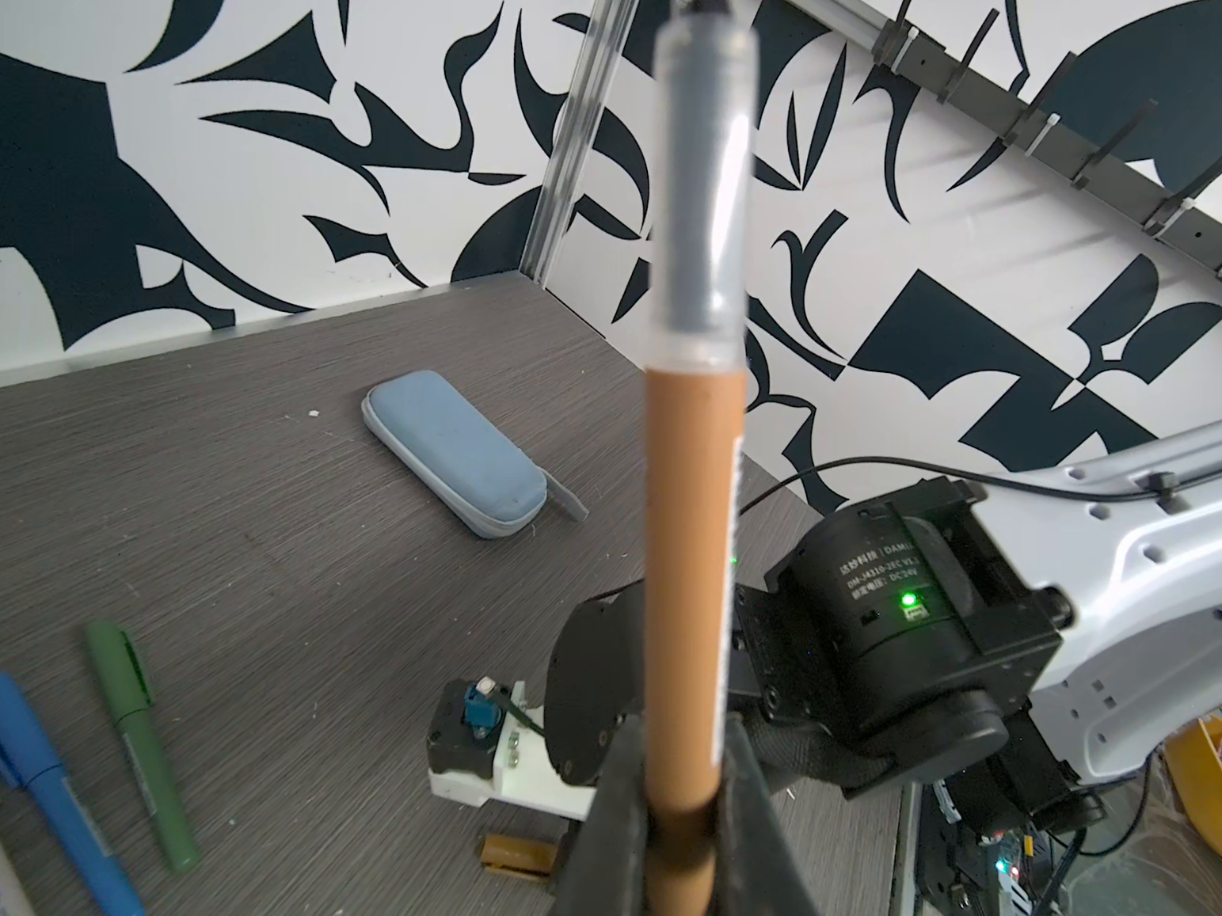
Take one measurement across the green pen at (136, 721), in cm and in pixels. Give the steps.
True size: about 13.4 cm
Edges: (104, 621), (184, 871)
Size in pixels = sqrt((184 - 104)^2 + (871 - 621)^2) = 262 px
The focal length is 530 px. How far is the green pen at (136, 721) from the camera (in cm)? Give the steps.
Distance from the camera = focal length * true size / size in pixels = 530 * 13.4 / 262 = 27.1 cm
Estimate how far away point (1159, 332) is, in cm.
54.9
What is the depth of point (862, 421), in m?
0.716
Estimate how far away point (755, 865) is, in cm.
5.7
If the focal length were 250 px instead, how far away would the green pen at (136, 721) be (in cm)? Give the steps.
Distance from the camera = focal length * true size / size in pixels = 250 * 13.4 / 262 = 12.8 cm
